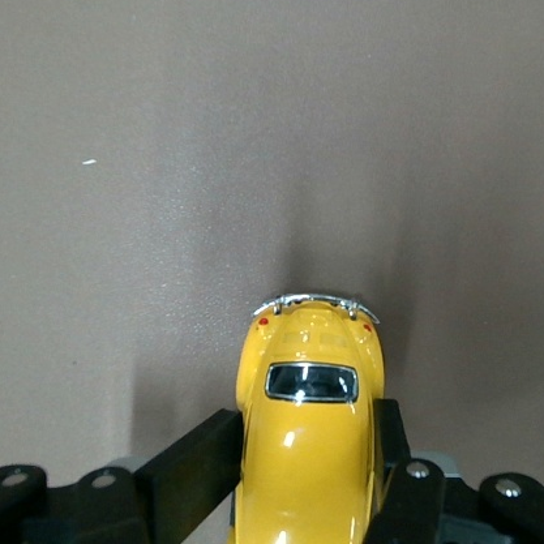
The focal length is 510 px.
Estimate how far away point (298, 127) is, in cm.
17.8
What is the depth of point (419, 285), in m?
0.178
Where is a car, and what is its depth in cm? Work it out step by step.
Location: (309, 376)
Edge pixels: (243, 417), (372, 423)
Span in pixels = sqrt((372 - 243)^2 + (423 - 417)^2) = 129 px
True span ≈ 3.7 cm
Depth = focal length * true span / span in pixels = 510 * 3.7 / 129 = 14.6 cm
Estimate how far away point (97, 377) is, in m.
0.170
